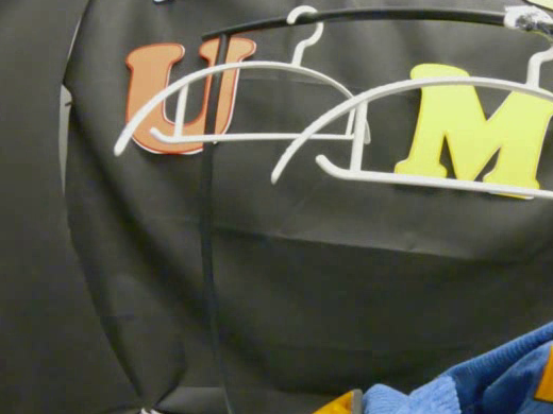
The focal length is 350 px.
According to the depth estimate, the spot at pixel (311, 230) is 70.1 centimetres from the camera.
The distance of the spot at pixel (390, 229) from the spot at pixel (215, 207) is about 37.2 centimetres.
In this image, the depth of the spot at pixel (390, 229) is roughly 66.9 centimetres.
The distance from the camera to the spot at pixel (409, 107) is 59.7 centimetres.
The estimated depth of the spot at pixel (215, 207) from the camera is 71.6 centimetres.
